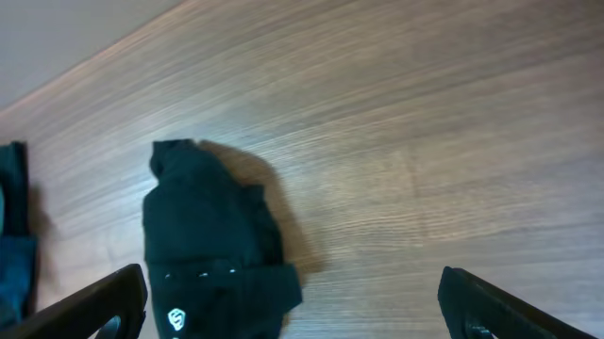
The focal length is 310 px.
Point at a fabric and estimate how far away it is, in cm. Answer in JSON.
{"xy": [225, 285], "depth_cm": 31.2}
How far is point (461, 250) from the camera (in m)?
0.288
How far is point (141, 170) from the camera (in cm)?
44.2
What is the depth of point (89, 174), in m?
0.483
